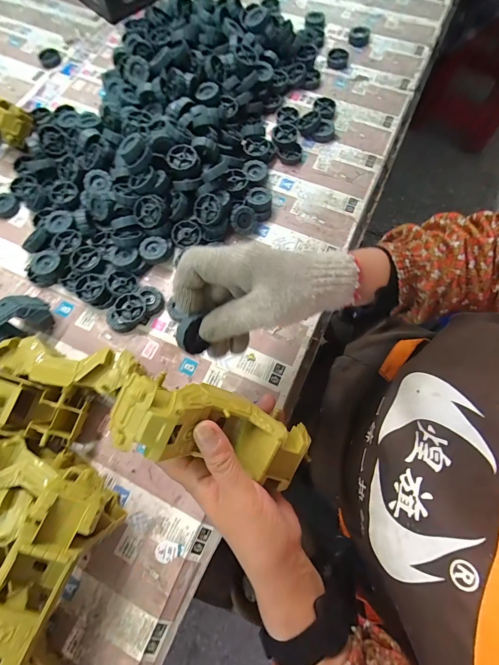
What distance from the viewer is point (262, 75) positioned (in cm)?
50.1

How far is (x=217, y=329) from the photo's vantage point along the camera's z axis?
274 millimetres

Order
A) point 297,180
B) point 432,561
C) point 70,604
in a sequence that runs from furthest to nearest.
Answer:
point 297,180 → point 70,604 → point 432,561

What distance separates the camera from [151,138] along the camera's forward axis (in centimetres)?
43.3

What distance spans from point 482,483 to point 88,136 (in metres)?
0.609

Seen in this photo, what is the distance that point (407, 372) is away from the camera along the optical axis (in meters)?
0.301

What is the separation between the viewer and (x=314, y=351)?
412mm

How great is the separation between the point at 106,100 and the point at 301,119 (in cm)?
32.9

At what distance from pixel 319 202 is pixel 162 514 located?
465 millimetres

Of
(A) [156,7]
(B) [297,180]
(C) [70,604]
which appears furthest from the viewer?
(A) [156,7]

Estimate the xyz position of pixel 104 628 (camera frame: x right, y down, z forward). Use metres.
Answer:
(-0.147, 0.299, 0.314)

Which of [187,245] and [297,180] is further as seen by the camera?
[297,180]

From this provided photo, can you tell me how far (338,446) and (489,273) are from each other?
0.828 ft

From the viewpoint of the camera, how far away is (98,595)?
324 mm

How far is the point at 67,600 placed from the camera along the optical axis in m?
0.325

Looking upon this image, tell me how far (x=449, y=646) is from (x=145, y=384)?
250 mm

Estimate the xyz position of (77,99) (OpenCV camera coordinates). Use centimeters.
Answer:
(-30.6, -41.4, 55.2)

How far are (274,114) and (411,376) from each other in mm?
481

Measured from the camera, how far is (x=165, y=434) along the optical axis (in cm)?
21.9

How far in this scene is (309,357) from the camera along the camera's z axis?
0.411 metres

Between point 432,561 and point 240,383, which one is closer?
point 432,561

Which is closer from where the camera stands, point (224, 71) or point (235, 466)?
point (235, 466)

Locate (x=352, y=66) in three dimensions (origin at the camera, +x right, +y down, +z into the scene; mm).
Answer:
(178, -457, 534)
